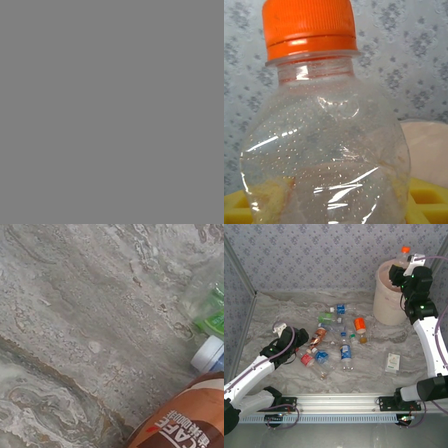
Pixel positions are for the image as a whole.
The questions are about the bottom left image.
Q1. Depth reading at the spot at pixel (49, 335)? In centimetres, please.
A1. 26.5

Q2. I want to know how far the spot at pixel (10, 335) is from the camera. In centimetres, please.
A2. 25.2

Q3. Which one's further back, the spot at pixel (113, 268) or the spot at pixel (189, 226)?
A3. spot at pixel (189, 226)

Q4. Estimate depth: the spot at pixel (217, 358). In centimetres, please.
A4. 28.6

Q5. what is distance of the spot at pixel (197, 257) to the camera
In centimetres, please.
A5. 37.0

